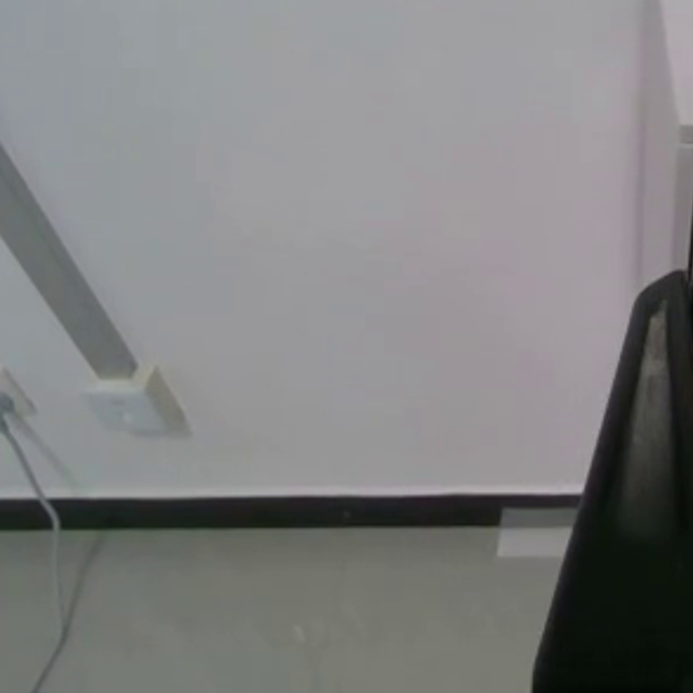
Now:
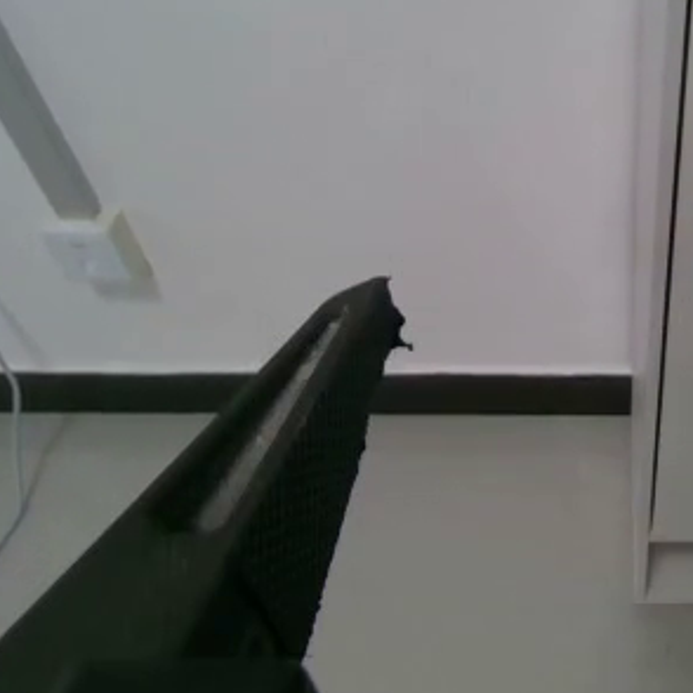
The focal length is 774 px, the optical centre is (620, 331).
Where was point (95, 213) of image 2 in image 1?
[132, 371]
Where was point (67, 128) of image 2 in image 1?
[106, 306]
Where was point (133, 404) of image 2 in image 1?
[164, 522]
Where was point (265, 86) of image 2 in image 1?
[291, 270]
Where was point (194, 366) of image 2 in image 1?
[222, 489]
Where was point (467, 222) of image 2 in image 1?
[480, 374]
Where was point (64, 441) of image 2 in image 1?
[101, 560]
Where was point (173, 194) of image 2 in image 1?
[204, 356]
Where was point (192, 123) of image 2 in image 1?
[222, 301]
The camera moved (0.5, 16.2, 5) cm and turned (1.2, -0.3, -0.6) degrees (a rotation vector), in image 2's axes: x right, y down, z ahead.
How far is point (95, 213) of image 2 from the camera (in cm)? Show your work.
Match in image 1: (132, 371)
Lens distortion: small
With the camera's turn undone = (132, 371) rotated by (-1.2, 0.3, 0.6) degrees = (137, 382)
Parallax in y = 382 - 213 = 169 px
Pixels from centre = 382 - 331 = 51 px
Depth = (focal length * move down - pixels from centre * move ahead) / parallax = (774 * 16.2 - 51 * 5) / 169 = (12538.8 - 255) / 169 = 12283.8 / 169 = 72.7 cm
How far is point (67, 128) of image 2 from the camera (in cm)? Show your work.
Match in image 1: (106, 306)
Lens distortion: small
With the camera's turn undone = (106, 306) rotated by (-1.2, 0.3, 0.6) degrees = (112, 317)
Parallax in y = 317 - 128 = 189 px
Pixels from centre = 317 - 331 = -14 px
Depth = (focal length * move down - pixels from centre * move ahead) / parallax = (774 * 16.2 - (-14) * 5) / 189 = (12538.8 - (-70)) / 189 = 12608.8 / 189 = 66.7 cm
